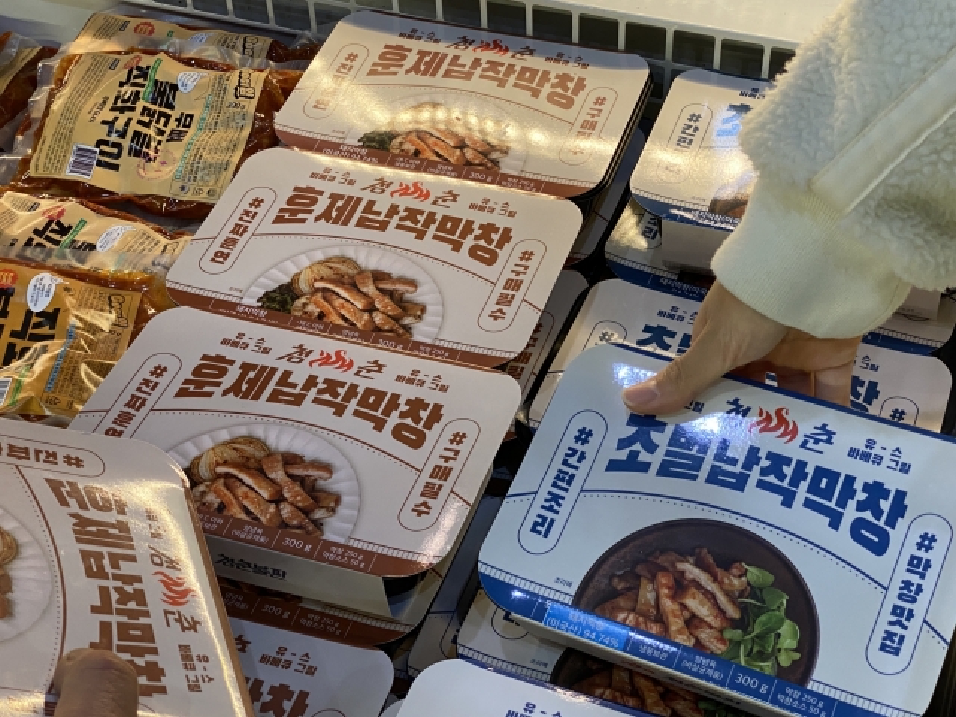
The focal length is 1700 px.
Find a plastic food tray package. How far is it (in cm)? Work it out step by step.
Position in the image: (311, 451)
Opposite edges: (108, 377), (469, 511)
Size in pixels = √((469 − 108)² + (511 − 377)²) = 385 px
Physical size ≈ 18.7 cm
Distance = focal length × physical size ÷ size in pixels = 1700 × 18.7 ÷ 385 = 82.6 cm
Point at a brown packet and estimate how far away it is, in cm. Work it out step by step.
Position in the image: (147, 129)
Opposite edges: (18, 147), (281, 105)
Size in pixels = √((281 − 18)² + (147 − 105)²) = 266 px
Physical size ≈ 15.7 cm
Distance = focal length × physical size ÷ size in pixels = 1700 × 15.7 ÷ 266 = 100.3 cm
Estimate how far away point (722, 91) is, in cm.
96.6
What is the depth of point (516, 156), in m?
0.952
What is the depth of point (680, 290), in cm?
91.7
